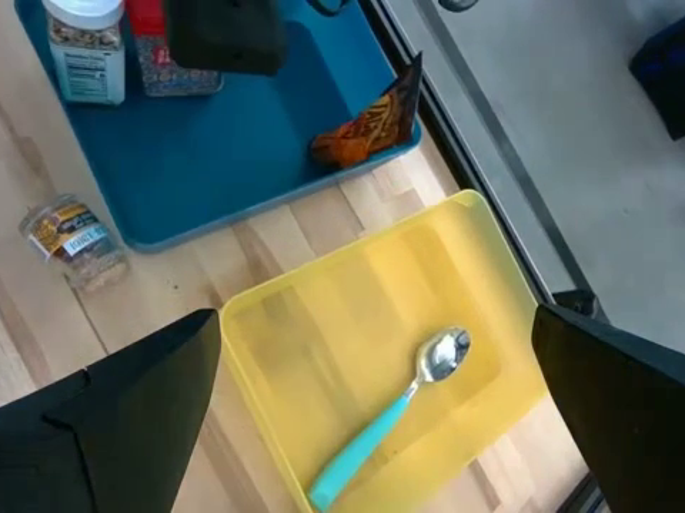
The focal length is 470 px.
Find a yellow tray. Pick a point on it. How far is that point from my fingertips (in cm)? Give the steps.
Where the fingertips would meet: pixel (389, 332), depth ~ 10.9 cm
Yellow tray: pixel (326, 328), depth ~ 39.0 cm
Forward = object depth - fingertip depth = 39.0 - 10.9 = 28.1 cm
Right of the fingertips ~ -2.6 cm
Down from the fingertips ~ 4.4 cm
Total distance = sqrt(forward**2 + right**2 + down**2) = sqrt(28.1**2 + (-2.6)**2 + 4.4**2) = 28.6 cm
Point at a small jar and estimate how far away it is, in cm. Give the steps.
Pixel: (63, 228)
Edge pixels: (40, 205), (112, 281)
Apparent span = sqrt((112 - 40)**2 + (281 - 205)**2) = 105 px
Physical span ~ 6.5 cm
Distance = focal length * physical span / apparent span = 470 * 6.5 / 105 = 29.1 cm
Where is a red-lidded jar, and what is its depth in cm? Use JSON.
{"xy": [170, 80], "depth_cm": 35.1}
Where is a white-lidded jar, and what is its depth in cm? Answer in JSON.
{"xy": [84, 30], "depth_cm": 27.7}
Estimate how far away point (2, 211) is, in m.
0.312
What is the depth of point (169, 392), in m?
0.082
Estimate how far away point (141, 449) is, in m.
0.074
